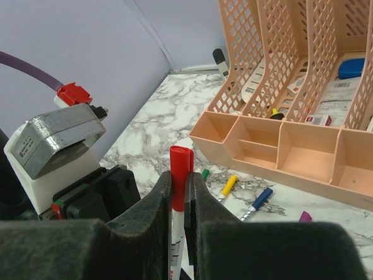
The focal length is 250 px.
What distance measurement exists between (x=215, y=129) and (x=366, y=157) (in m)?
0.265

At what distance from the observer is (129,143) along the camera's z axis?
2.344 ft

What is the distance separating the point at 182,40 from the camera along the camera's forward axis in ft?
2.506

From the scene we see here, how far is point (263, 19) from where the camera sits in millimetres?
427

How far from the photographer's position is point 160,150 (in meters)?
0.626

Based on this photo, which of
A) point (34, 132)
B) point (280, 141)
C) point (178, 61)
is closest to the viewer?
point (34, 132)

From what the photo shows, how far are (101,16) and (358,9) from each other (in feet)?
2.033

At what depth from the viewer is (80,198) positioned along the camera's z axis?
0.548 ft

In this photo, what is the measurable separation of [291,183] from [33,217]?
341mm

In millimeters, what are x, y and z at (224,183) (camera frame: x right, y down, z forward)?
(73, 82, 466)

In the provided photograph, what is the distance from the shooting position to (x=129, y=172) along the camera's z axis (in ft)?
0.659

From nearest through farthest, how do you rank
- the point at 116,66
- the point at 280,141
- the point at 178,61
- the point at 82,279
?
the point at 82,279
the point at 280,141
the point at 116,66
the point at 178,61

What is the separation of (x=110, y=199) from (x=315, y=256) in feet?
0.606

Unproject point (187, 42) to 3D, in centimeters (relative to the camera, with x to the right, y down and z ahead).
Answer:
(0.2, -29.5, 76.0)

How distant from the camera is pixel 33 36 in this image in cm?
60.7

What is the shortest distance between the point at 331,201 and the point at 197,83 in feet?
1.621

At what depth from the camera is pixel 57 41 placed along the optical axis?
2.112 feet

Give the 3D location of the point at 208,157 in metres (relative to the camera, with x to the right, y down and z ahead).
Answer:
(0.045, 0.036, 0.499)

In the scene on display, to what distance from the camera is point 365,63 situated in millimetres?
350

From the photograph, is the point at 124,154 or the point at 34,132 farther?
the point at 124,154

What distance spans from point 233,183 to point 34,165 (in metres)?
0.356

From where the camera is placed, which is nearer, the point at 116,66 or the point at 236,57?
the point at 236,57

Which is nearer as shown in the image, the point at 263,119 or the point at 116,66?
the point at 263,119
